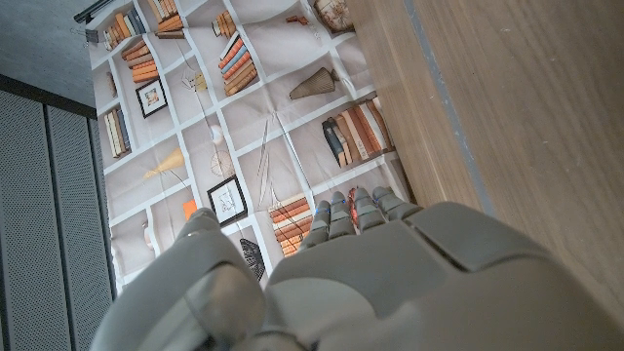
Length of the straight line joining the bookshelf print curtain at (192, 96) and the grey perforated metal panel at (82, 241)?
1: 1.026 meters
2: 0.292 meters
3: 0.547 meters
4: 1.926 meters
1
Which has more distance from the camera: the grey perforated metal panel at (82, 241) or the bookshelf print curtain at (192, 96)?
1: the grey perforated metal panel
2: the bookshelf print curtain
1
